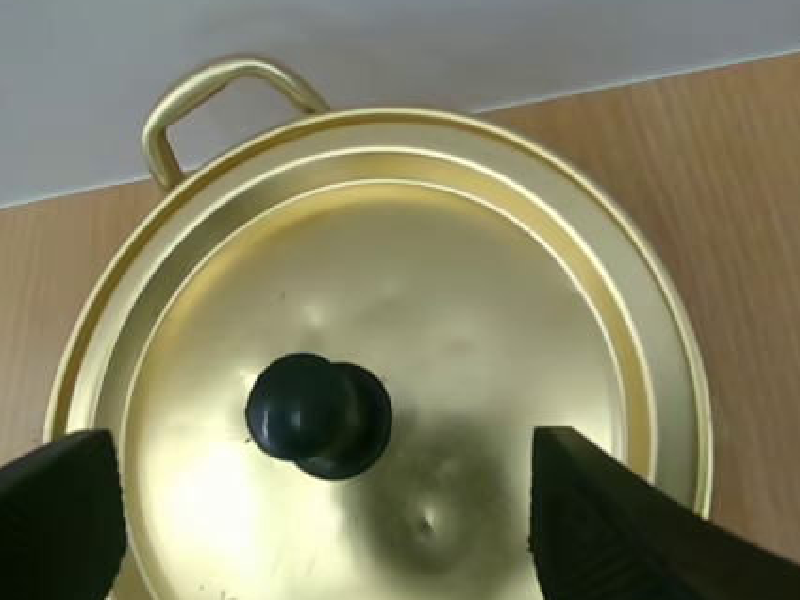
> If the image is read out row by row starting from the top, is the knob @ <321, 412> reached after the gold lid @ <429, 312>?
Yes
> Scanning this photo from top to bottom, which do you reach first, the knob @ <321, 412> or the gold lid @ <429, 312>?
The gold lid
